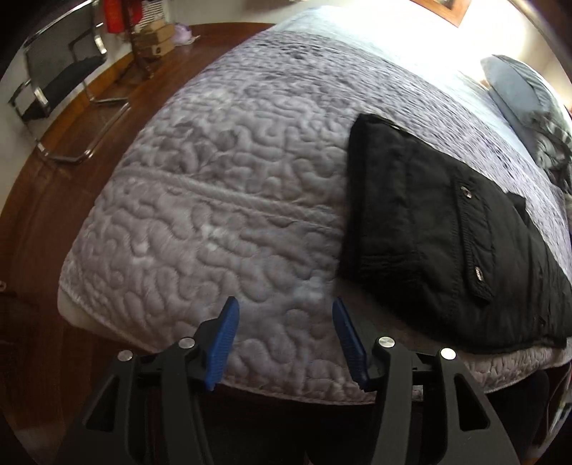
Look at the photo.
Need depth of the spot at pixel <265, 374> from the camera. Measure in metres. 0.141 metres
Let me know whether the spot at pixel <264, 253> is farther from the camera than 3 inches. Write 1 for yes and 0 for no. 1
